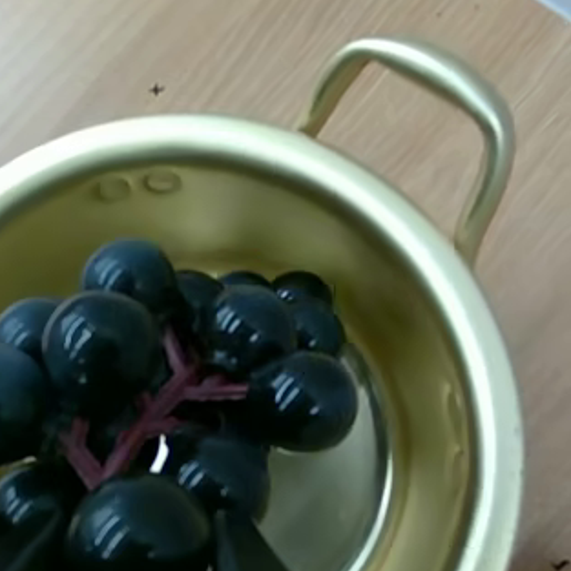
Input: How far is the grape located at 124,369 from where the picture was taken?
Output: ~124 millimetres
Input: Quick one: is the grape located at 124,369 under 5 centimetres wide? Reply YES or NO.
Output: YES
